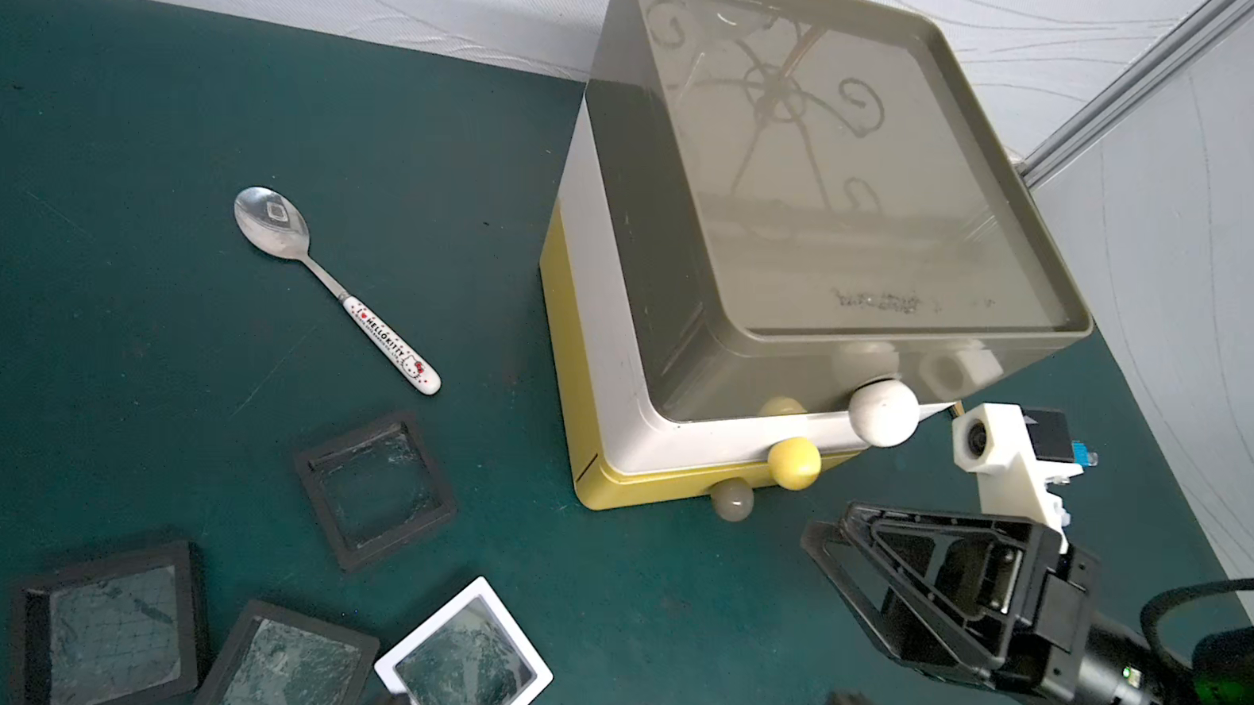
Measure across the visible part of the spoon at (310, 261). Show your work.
Actual span ≈ 17.5 cm
Edge pixels: (240, 192), (438, 389)
Span in pixels = √((438 - 240)² + (389 - 192)²) = 279 px
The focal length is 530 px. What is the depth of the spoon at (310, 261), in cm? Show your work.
Distance = focal length · actual span / span in pixels = 530 · 17.5 / 279 = 33.2 cm
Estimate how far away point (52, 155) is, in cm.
33.2
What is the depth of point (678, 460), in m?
0.291
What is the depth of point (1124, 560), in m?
0.514
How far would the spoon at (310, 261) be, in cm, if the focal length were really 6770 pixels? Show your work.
Distance = focal length · actual span / span in pixels = 6770 · 17.5 / 279 = 424.6 cm
